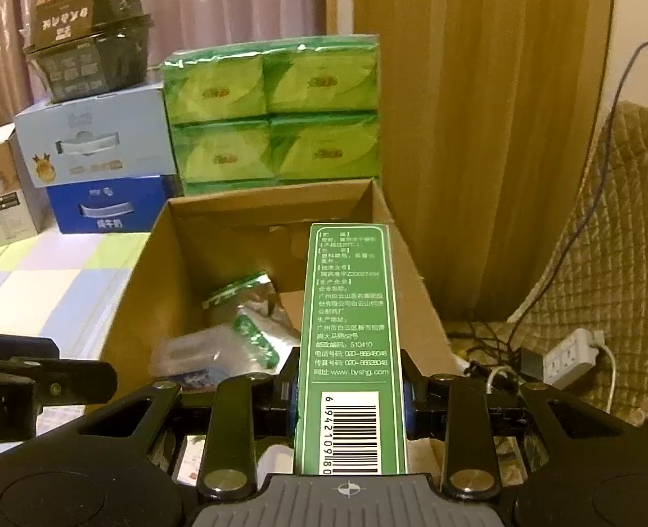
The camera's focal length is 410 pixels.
The long green-and-white medicine box at x=350, y=347 sits 4.5 in from the camera.
From the viewpoint of this photo, pixel x=568, y=417 is 2.8 in away.
From the camera, pixel x=217, y=32 is more distant than pixel x=472, y=181 by 20.9 in.
Looking at the open cardboard carton at x=147, y=297 and pixel x=287, y=42, the one further back is pixel x=287, y=42.
Of the two, pixel x=489, y=133 and pixel x=149, y=171, the farther is pixel x=489, y=133.
The image puts pixel x=425, y=193 at a depth of 31.0 in.
